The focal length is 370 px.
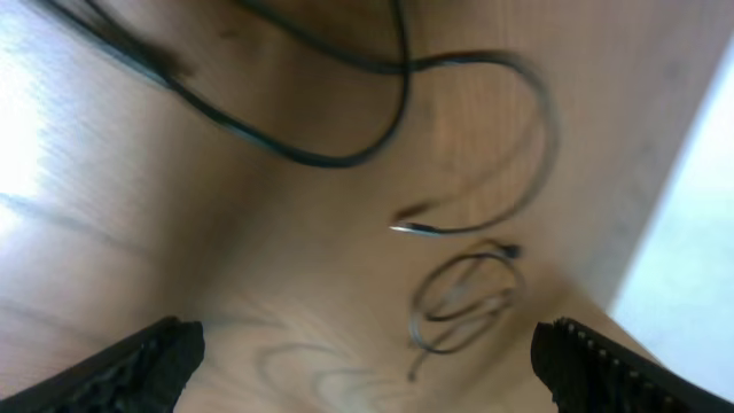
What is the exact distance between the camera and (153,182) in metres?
0.183

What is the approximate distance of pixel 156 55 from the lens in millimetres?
150

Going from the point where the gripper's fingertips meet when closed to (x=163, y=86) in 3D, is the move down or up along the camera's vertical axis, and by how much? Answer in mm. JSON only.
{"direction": "up", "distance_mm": 85}

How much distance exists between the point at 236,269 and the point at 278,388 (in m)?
0.208

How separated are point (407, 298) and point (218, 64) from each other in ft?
1.003

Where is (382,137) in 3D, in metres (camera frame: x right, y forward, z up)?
(0.008, 0.236, 0.044)

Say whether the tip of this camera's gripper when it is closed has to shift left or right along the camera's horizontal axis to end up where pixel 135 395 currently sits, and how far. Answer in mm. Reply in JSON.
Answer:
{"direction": "left", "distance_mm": 50}

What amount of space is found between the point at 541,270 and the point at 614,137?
0.235 meters

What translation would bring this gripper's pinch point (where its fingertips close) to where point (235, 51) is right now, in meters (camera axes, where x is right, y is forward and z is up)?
(-0.058, 0.068, 0.102)

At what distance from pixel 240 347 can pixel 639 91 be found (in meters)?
0.434

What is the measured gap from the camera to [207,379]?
0.317 metres

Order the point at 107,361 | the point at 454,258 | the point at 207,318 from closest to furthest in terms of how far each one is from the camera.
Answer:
the point at 107,361 → the point at 207,318 → the point at 454,258

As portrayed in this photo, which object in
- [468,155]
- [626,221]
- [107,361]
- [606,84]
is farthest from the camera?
[626,221]

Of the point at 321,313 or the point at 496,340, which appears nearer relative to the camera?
the point at 321,313

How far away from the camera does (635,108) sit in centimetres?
37.5

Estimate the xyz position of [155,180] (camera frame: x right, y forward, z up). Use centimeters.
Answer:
(-10.6, 18.3, 1.3)

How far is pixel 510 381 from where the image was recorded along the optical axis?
1.056 m

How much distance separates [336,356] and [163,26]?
0.355 meters

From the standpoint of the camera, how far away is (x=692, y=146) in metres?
0.504

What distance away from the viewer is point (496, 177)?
1.083ft

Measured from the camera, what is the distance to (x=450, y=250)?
0.377 meters

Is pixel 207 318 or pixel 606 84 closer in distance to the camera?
pixel 207 318

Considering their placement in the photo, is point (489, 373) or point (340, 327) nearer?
point (340, 327)

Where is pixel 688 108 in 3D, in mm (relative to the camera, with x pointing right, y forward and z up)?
(375, 434, 116)

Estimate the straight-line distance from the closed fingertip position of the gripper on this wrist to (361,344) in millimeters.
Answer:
346

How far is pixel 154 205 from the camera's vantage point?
0.192 meters

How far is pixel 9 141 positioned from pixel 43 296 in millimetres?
93
